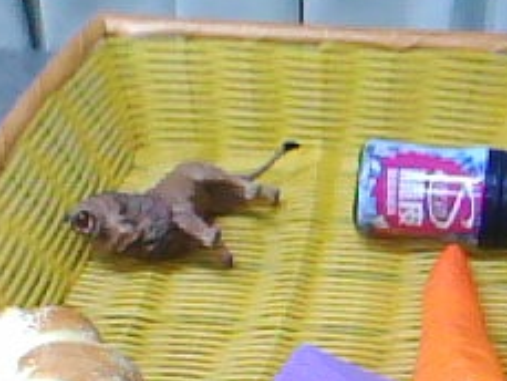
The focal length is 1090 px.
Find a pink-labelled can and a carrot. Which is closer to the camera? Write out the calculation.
Pink-labelled can: at (419, 191), depth ≈ 51.9 cm
Carrot: at (457, 379), depth ≈ 40.6 cm
Comparison: 40.6 < 51.9
Answer: carrot
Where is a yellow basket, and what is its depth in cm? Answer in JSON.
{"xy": [138, 96], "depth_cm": 62.6}
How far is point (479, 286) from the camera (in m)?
0.52
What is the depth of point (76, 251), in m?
0.54
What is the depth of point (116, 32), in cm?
61.5
